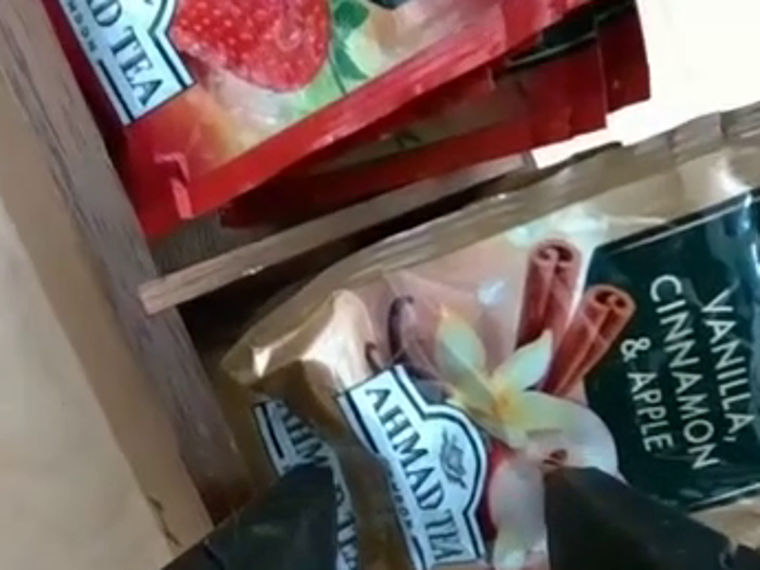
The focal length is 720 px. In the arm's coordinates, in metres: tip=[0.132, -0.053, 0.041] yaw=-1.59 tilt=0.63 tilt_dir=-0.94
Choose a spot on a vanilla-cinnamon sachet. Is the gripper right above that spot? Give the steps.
Vanilla-cinnamon sachet: pixel (569, 390)
Going straight down, the gripper lands at: (440, 479)
Offset right in the image: about 0.011 m
Offset up in the image: about 0.014 m
Image right, in the arm's axes = (cos(yaw), sin(yaw)) = (cos(-1.59), sin(-1.59)) = (-0.019, -1.000)
Image up, in the arm's axes = (-sin(yaw), cos(yaw)) = (1.000, -0.019)
Move = offset right * image right + offset up * image up = 0.011 * (-0.019, -1.000) + 0.014 * (1.000, -0.019) = (0.014, -0.011) m
New position = tip + move = (0.132, -0.053) + (0.014, -0.011) = (0.146, -0.064) m
Distance to move = sqrt(0.014^2 + (-0.011)^2) = 0.018 m
Lined up (within 0.02 m)? 0.018 < 0.02, so yes
